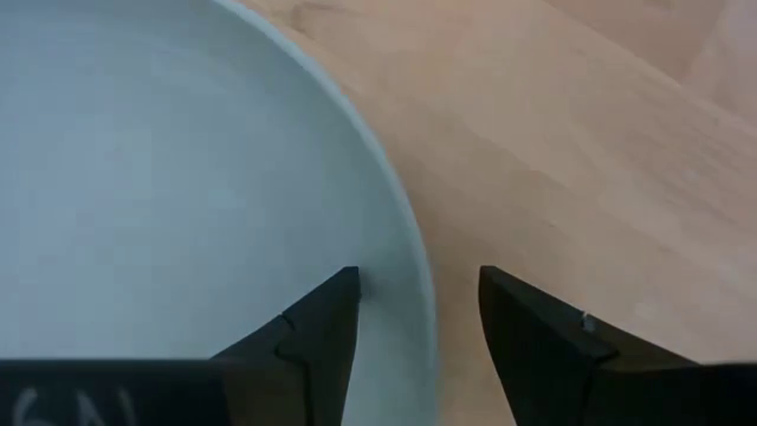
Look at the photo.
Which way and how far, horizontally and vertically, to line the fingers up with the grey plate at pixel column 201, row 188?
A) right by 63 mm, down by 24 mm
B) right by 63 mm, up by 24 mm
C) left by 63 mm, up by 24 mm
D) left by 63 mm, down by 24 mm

C) left by 63 mm, up by 24 mm

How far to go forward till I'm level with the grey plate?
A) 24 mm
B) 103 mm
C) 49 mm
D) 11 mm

D) 11 mm

